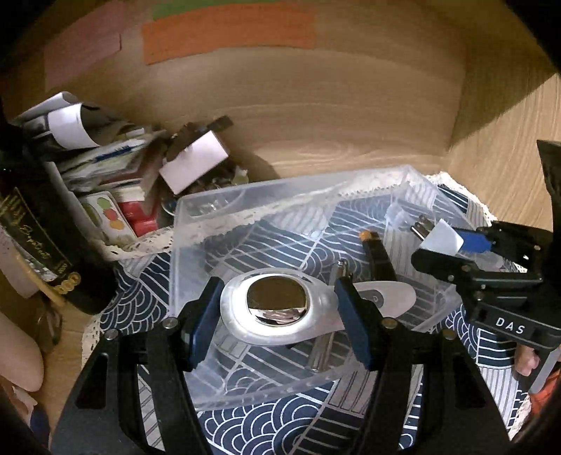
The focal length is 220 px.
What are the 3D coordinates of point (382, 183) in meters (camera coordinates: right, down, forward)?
(0.123, -0.052, 0.239)

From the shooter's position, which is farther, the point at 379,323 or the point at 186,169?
the point at 186,169

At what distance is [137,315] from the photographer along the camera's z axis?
15.7 centimetres

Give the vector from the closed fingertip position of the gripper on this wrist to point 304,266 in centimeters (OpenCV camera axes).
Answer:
(2.4, 0.4, 7.9)

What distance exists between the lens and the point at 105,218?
0.167 m

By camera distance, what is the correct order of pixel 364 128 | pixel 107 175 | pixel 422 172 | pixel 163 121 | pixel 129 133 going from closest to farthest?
pixel 107 175 < pixel 129 133 < pixel 163 121 < pixel 364 128 < pixel 422 172

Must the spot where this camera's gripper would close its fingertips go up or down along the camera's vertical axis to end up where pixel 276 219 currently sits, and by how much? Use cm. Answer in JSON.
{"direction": "up", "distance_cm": 4.2}

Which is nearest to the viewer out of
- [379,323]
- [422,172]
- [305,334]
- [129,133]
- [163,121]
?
[379,323]

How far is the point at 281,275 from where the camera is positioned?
10.7 centimetres

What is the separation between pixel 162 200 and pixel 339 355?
9.12 inches

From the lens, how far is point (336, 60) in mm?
209

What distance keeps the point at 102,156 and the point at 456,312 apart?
14.95 inches

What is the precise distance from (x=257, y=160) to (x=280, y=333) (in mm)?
250

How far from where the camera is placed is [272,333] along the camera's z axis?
89mm

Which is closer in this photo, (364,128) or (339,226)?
(339,226)

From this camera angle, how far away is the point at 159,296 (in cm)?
17.1

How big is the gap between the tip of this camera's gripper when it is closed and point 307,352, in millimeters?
69

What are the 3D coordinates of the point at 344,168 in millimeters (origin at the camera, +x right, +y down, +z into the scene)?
(103, -94, 332)

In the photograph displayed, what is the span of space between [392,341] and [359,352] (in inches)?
0.61

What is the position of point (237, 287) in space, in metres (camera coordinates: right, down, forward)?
(-0.021, 0.030, 0.100)

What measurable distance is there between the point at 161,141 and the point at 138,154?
0.059 metres

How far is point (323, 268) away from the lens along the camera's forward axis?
207mm

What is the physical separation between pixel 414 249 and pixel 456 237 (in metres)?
0.098

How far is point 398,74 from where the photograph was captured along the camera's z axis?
0.739 feet

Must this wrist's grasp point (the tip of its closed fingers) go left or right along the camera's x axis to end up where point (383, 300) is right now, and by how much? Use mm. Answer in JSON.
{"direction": "right", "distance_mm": 72}

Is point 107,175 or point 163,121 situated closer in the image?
point 107,175

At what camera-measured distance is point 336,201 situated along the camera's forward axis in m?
0.274
